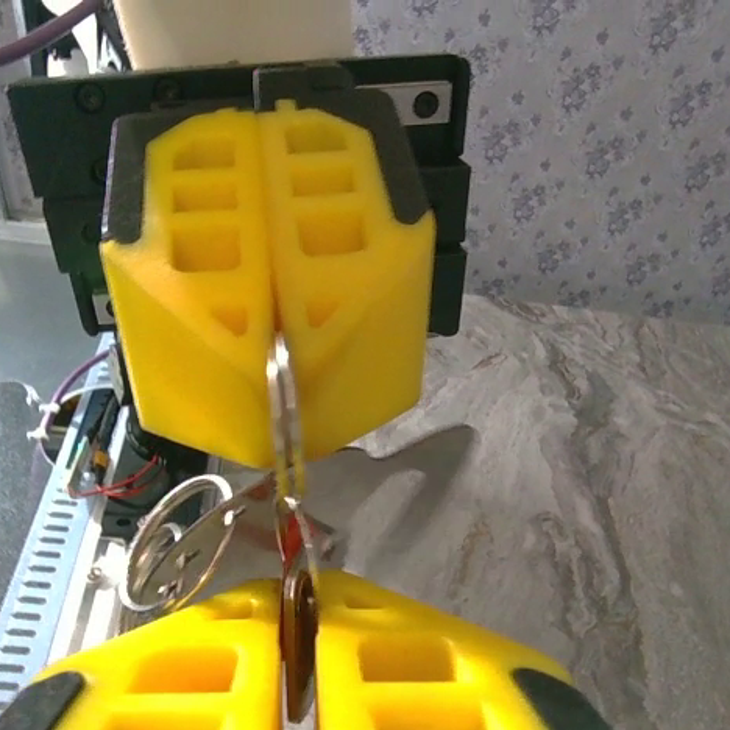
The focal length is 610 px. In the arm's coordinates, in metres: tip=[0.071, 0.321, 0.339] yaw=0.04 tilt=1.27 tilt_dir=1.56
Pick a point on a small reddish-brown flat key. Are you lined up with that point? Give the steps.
Small reddish-brown flat key: at (294, 624)
Where the gripper would land if it went straight down: below the image
Gap right in the image ≈ -0.002 m
Gap up in the image ≈ -0.006 m (measured in the arm's xy plane; from this camera angle, the point appears above the landing spot)
Image right, in the arm's axes = (cos(yaw), sin(yaw)) = (cos(0.04), sin(0.04)) = (0.999, 0.040)
Image up, in the arm's axes = (-sin(yaw), cos(yaw)) = (-0.040, 0.999)
Move = gap right · image right + gap up · image up = -0.002 · (0.999, 0.040) + (-0.006) · (-0.040, 0.999) = (-0.002, -0.006) m
Goal = tip + move = (0.071, 0.321) + (-0.002, -0.006) = (0.069, 0.315) m
Length of the move = √((-0.002)² + (-0.006)²) = 0.006 m
Lined up (within 0.02 m)? 0.006 < 0.02, so yes
